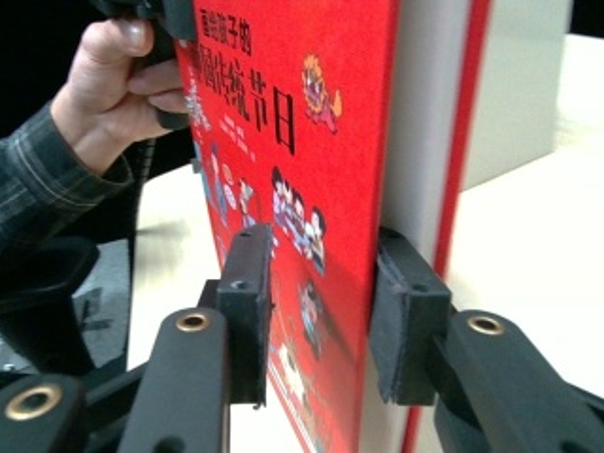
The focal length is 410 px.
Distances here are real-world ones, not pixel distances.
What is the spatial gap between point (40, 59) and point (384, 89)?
3.631 feet

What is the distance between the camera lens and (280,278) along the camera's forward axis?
0.538 feet

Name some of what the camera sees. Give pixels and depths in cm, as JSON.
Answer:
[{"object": "illustrated red cover", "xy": [291, 142], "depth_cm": 10.0}]

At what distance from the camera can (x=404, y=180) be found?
84 mm

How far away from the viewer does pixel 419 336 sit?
7.3cm

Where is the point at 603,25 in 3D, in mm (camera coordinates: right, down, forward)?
(900, -604, 1287)

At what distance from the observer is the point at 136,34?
0.702 feet

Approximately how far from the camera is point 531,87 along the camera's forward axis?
0.326m

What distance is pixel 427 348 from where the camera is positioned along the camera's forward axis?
0.074 m

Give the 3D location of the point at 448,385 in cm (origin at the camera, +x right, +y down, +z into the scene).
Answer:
(2.4, 2.7, 7.0)

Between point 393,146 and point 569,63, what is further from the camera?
point 569,63

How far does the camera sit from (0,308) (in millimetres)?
373

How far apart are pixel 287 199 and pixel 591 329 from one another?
0.207 metres

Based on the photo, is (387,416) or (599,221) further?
(599,221)

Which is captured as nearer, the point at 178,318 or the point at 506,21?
the point at 178,318

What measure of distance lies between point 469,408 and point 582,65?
532 mm

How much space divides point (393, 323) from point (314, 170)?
0.037 meters

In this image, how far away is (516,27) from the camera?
29.7 cm
